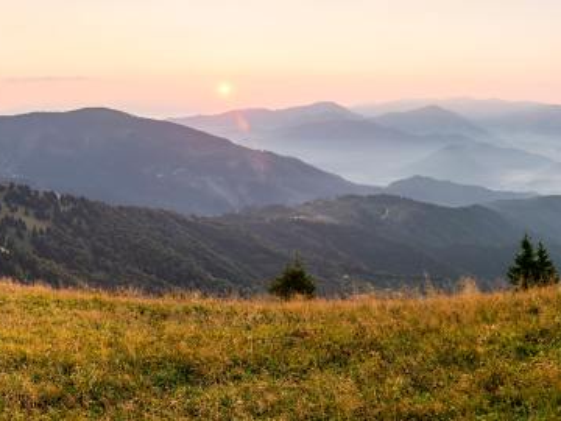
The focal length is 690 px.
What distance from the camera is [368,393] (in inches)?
378

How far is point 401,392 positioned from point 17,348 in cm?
747

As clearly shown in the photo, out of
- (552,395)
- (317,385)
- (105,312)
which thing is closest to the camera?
(552,395)

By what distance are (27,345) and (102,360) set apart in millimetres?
1999

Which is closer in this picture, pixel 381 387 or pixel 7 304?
pixel 381 387

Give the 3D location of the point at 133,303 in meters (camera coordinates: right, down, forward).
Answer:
(-3.95, 2.51, 18.92)

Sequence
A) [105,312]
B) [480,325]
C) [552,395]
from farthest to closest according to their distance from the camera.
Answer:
[105,312]
[480,325]
[552,395]

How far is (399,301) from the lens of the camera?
16.1 meters

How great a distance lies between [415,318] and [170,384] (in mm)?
5063

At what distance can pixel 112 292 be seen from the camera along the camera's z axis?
73.5 feet

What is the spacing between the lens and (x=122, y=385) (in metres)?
11.2

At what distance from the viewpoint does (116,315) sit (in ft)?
55.8

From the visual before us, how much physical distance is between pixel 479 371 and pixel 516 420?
6.17ft

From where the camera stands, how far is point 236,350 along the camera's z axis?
12716 mm

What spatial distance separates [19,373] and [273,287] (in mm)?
17987

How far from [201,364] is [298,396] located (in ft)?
8.67

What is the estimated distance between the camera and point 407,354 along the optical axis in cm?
1133

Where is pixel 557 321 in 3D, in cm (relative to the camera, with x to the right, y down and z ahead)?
(475, 190, 1145)

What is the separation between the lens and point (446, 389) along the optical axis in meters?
9.37

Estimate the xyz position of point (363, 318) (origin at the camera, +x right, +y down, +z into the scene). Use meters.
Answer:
(1.76, 2.25, 14.20)

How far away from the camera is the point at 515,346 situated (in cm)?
1074

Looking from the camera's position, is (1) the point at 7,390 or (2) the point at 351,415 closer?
(2) the point at 351,415
